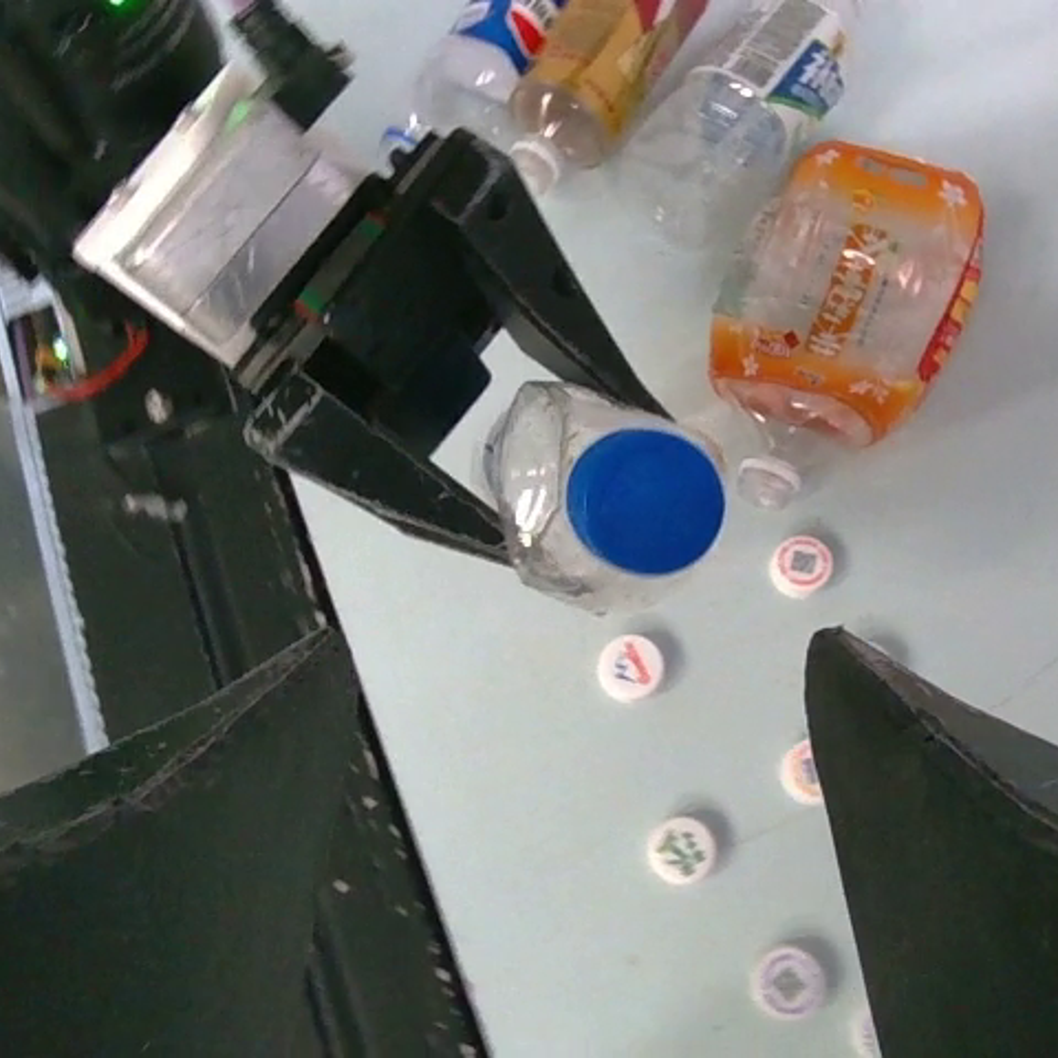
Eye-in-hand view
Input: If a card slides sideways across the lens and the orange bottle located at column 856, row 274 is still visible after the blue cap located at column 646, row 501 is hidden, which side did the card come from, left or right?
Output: left
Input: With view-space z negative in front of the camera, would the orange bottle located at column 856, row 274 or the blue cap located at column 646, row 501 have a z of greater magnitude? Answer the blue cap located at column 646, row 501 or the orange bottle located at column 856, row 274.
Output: the orange bottle
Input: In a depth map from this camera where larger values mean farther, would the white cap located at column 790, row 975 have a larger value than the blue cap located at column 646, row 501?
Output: yes
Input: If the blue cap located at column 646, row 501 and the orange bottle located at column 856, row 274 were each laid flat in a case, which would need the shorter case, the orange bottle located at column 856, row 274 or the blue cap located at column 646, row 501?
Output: the blue cap
